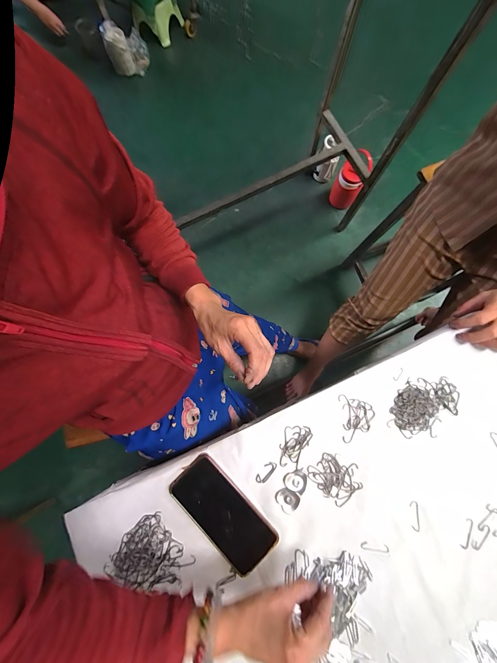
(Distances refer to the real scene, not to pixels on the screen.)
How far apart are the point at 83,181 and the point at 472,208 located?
0.675 meters

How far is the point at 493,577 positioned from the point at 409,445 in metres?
0.210

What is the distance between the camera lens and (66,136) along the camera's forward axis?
18.4cm

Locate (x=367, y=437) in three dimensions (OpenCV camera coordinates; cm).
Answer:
(19.0, 16.9, 41.9)

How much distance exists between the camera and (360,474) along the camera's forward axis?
409mm

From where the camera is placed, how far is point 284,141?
1.233m

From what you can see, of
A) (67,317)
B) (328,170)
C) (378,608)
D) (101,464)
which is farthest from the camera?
(328,170)

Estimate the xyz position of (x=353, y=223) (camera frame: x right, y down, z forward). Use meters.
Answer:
(0.531, -0.546, 1.320)

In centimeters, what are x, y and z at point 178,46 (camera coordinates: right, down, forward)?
(-33.5, -137.1, 125.7)

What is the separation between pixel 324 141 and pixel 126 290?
4.152 ft

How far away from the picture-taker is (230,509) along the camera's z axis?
395mm

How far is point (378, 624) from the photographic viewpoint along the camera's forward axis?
1.235 ft

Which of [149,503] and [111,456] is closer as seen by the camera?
[149,503]

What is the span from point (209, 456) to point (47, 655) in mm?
233

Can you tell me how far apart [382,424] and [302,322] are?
84.0 cm

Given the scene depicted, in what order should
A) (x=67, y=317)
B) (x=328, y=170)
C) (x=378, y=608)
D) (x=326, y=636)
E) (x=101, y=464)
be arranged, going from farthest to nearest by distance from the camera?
1. (x=328, y=170)
2. (x=101, y=464)
3. (x=378, y=608)
4. (x=326, y=636)
5. (x=67, y=317)

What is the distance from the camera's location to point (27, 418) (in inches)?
7.81

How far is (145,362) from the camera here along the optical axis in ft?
1.194

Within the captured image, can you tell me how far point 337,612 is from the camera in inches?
14.60

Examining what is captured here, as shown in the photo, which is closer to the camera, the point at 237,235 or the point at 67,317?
the point at 67,317

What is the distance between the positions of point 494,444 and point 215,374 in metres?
0.484

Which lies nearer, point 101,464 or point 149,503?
point 149,503

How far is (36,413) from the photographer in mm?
204
